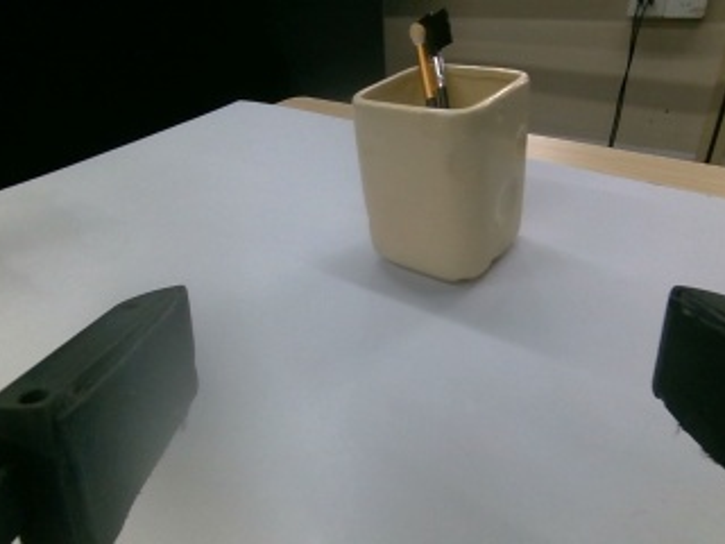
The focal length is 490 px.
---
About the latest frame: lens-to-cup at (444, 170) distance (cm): 25.6
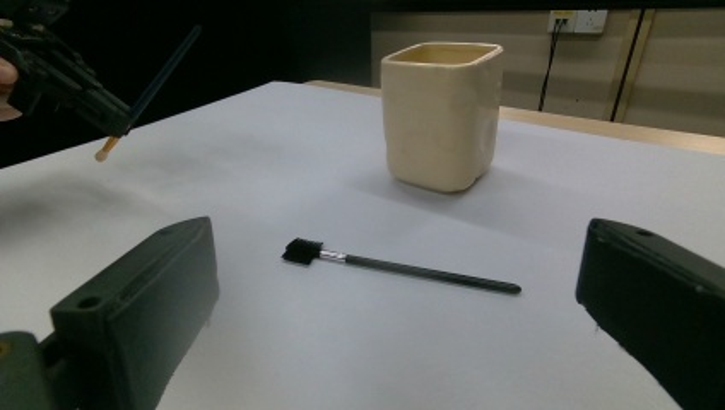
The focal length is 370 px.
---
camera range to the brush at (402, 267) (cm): 25.0
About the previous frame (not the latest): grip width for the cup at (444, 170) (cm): 9.8
